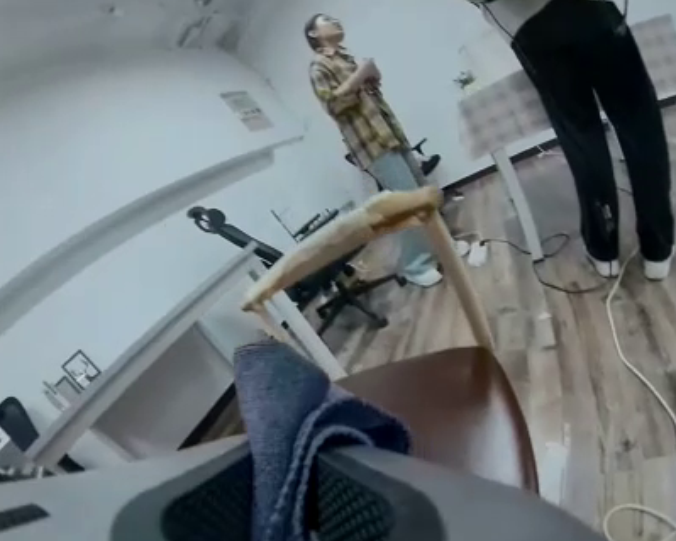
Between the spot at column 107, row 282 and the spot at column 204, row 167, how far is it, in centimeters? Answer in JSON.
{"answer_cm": 115}
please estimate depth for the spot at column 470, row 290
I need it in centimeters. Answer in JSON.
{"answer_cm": 35}
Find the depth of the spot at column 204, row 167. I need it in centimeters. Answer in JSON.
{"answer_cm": 184}
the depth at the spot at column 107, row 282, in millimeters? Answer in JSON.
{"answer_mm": 1173}
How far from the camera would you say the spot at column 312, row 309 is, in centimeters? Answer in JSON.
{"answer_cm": 215}
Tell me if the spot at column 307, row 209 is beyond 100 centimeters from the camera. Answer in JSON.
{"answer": true}
